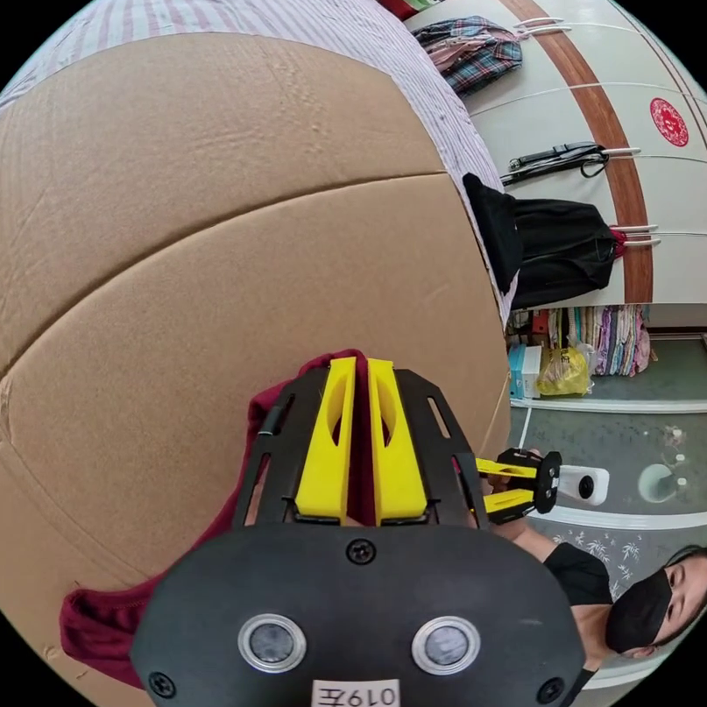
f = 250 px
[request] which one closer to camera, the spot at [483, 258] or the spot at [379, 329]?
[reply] the spot at [379, 329]
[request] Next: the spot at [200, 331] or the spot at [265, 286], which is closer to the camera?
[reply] the spot at [200, 331]
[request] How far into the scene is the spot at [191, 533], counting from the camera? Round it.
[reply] approx. 12 centimetres
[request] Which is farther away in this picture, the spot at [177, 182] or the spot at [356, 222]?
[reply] the spot at [356, 222]
